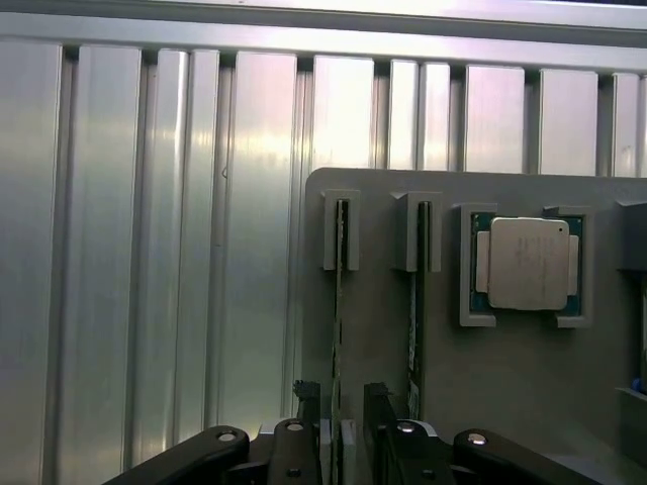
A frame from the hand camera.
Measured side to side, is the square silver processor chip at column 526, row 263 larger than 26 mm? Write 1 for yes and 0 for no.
1
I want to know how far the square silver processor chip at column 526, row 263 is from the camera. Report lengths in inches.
In camera coordinates, the square silver processor chip at column 526, row 263 has a depth of 7.3 in.
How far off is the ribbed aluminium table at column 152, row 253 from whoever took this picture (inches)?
The range from the camera to the ribbed aluminium table at column 152, row 253 is 7.9 in.
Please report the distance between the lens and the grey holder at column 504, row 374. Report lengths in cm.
The depth of the grey holder at column 504, row 374 is 19.6 cm.
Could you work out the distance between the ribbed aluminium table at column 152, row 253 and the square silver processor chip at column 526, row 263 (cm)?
The ribbed aluminium table at column 152, row 253 and the square silver processor chip at column 526, row 263 are 18.2 cm apart.
